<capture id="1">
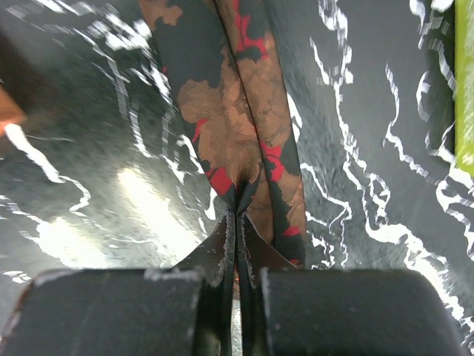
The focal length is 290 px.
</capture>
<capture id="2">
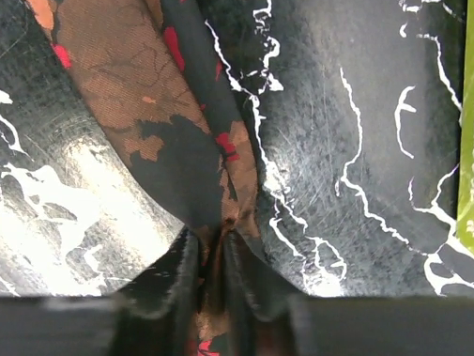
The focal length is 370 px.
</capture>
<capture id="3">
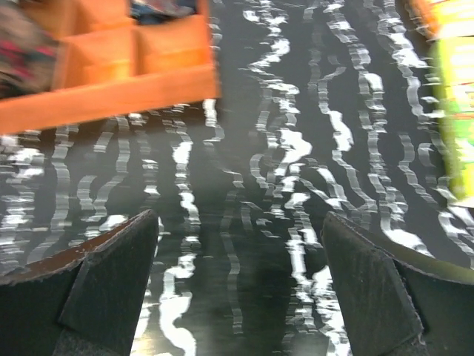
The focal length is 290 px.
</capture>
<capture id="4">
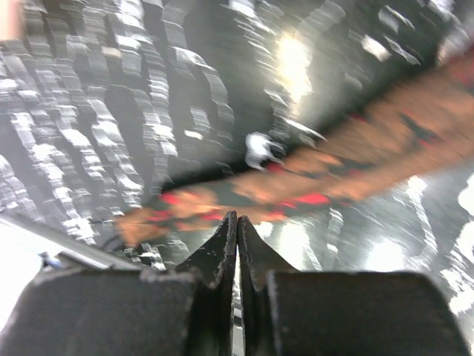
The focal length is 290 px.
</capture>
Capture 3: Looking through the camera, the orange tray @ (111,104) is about 336 mm away.
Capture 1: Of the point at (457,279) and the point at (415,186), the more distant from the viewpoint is the point at (457,279).
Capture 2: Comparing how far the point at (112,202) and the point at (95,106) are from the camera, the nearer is the point at (95,106).
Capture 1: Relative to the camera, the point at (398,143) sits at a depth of 190 mm.
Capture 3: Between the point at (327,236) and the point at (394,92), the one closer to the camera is the point at (327,236).
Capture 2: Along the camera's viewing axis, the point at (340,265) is 165 mm out.
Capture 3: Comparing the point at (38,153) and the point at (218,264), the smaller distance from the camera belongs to the point at (218,264).
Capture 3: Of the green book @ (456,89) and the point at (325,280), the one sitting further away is the green book @ (456,89).
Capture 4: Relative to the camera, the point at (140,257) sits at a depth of 378 mm.
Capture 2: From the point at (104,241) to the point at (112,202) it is 19 mm.
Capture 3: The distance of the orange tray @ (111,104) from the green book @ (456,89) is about 383 mm.
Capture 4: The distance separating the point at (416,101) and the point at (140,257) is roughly 349 mm.
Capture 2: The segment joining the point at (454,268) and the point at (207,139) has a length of 129 mm.
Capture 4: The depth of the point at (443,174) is 160 mm.
